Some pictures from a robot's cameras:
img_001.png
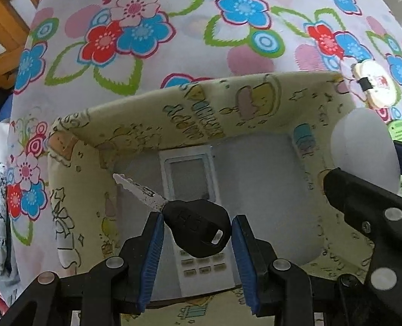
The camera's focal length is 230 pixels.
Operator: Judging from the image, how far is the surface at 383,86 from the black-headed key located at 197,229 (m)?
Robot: 0.313 m.
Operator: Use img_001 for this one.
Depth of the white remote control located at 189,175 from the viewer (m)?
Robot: 0.182 m.
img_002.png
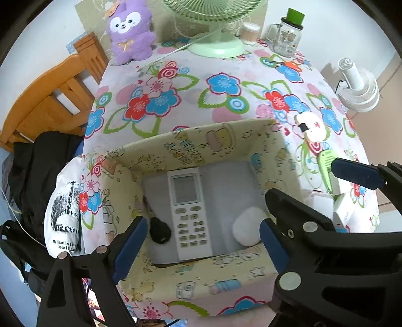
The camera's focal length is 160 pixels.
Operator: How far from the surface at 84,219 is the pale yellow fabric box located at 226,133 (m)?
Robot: 0.275 m.
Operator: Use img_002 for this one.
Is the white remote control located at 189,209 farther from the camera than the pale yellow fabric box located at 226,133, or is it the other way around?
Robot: The white remote control.
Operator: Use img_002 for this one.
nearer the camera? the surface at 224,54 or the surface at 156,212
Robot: The surface at 156,212.
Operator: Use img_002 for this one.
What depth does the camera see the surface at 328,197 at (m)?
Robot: 0.191 m.
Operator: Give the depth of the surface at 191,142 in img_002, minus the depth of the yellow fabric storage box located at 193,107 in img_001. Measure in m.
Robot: 0.026 m.
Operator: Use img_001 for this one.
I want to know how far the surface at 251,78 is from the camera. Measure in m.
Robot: 0.125 m.
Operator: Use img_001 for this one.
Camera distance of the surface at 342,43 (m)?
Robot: 0.256 m.
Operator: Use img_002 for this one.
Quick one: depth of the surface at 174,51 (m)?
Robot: 0.327 m.
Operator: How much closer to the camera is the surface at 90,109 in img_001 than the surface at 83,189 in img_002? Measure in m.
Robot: 0.112 m.
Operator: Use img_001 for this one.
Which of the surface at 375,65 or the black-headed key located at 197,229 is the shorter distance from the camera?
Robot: The black-headed key located at 197,229.
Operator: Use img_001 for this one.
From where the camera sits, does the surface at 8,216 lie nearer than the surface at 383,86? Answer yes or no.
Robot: No.
